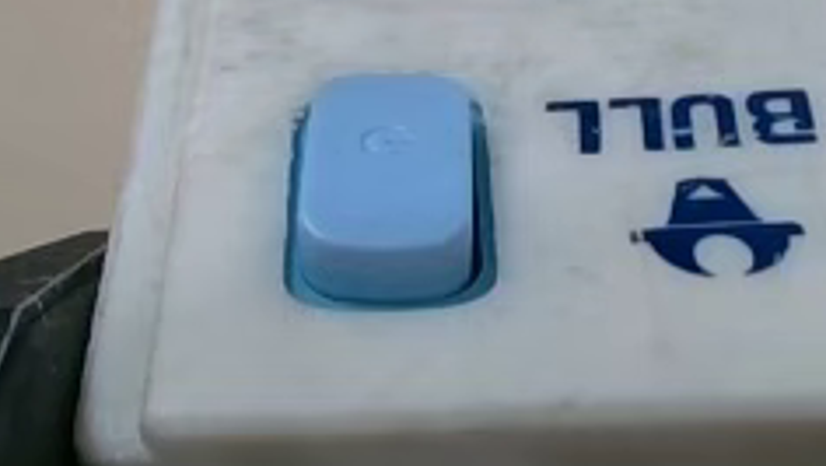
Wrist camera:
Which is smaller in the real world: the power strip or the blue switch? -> The blue switch
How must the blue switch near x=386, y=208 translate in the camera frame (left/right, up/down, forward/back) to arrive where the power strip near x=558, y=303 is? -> 0.010 metres to the right; 0.005 metres down; 0.001 metres forward
